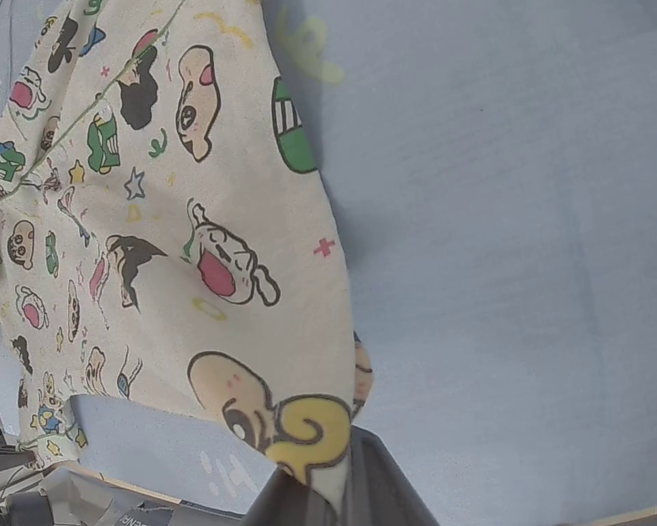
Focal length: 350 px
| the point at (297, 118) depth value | 13 cm. |
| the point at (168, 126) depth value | 17 cm. |
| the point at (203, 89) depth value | 14 cm. |
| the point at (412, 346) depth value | 13 cm. |
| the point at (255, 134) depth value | 14 cm. |
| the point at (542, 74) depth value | 9 cm. |
